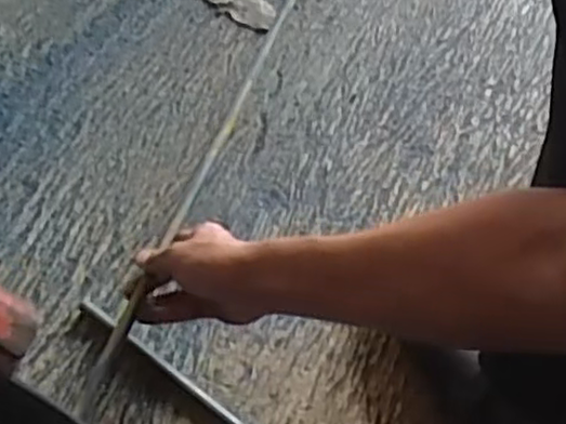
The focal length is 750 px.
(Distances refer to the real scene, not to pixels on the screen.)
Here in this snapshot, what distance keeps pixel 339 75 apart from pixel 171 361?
0.358 meters

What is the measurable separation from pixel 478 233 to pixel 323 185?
0.343 meters

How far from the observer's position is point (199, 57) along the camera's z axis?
83.1 centimetres

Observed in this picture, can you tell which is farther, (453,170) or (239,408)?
(453,170)

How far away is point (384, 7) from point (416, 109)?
14.7 cm

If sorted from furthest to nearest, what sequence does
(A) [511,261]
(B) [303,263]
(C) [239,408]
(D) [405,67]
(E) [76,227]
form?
(D) [405,67], (E) [76,227], (C) [239,408], (B) [303,263], (A) [511,261]

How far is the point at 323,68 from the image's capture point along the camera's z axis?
828mm

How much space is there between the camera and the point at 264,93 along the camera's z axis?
81.4cm

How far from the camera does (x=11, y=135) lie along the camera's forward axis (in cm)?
77.8

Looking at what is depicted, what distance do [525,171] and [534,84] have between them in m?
0.118

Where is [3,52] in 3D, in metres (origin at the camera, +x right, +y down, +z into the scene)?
(-0.302, -0.173, 0.828)

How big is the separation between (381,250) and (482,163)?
36.1cm

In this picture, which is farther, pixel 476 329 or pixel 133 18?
pixel 133 18

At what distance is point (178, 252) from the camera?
1.912ft

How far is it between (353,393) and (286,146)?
0.258 m

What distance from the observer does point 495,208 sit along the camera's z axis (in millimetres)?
423

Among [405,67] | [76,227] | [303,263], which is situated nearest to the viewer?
[303,263]

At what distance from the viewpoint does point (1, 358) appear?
231 millimetres

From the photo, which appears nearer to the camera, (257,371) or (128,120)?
(257,371)

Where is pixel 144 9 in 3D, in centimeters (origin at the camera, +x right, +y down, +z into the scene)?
(-15.8, -23.2, 86.3)

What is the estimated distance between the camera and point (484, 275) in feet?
1.364

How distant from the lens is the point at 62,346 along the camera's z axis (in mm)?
678

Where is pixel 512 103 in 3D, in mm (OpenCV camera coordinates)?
(252, -120, 815)
